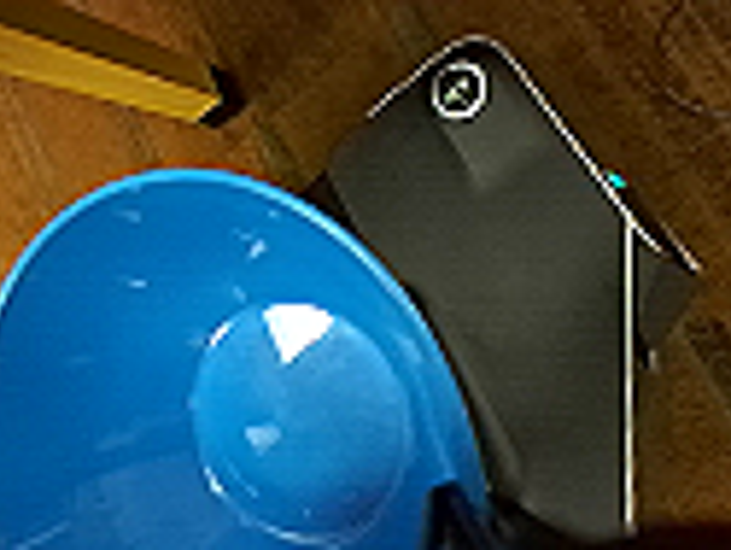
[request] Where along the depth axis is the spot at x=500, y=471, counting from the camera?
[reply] approximately 18.5 inches
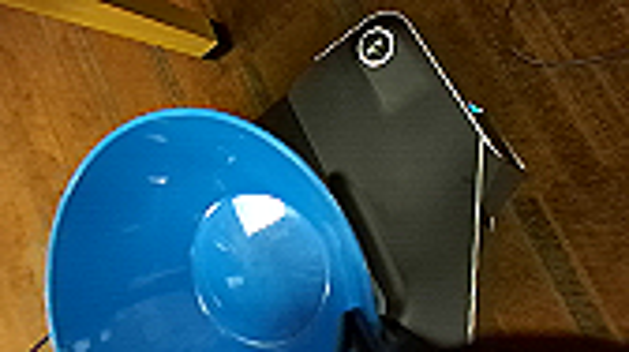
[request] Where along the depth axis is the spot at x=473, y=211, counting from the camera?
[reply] approximately 17.3 inches
